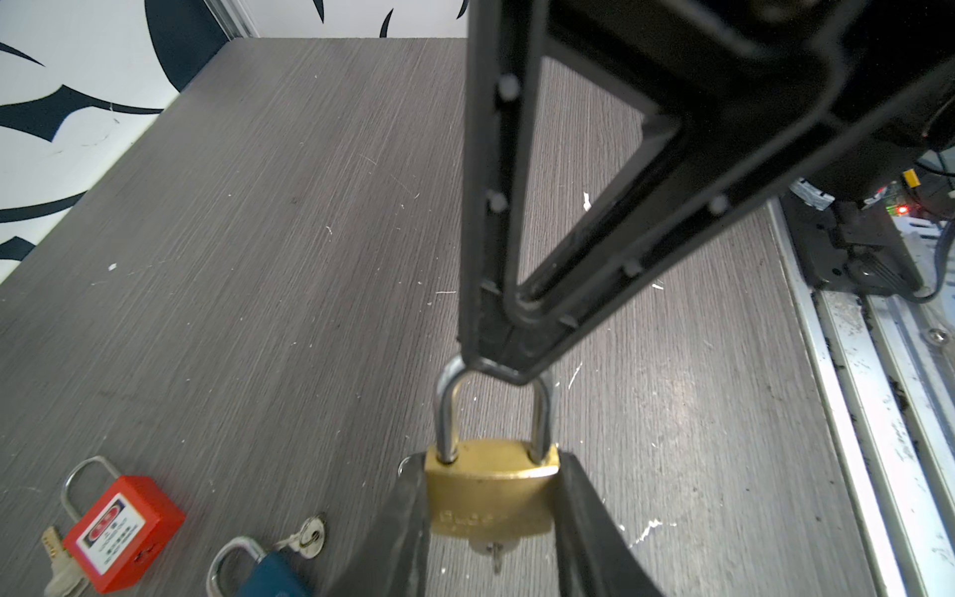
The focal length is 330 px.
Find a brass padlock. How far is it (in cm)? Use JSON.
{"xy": [489, 477], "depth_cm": 8.5}
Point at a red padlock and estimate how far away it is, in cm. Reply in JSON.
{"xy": [114, 542], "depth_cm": 19.6}
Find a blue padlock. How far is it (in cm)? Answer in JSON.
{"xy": [266, 577], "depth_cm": 18.7}
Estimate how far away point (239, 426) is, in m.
0.24
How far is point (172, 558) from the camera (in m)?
0.21
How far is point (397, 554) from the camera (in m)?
0.06
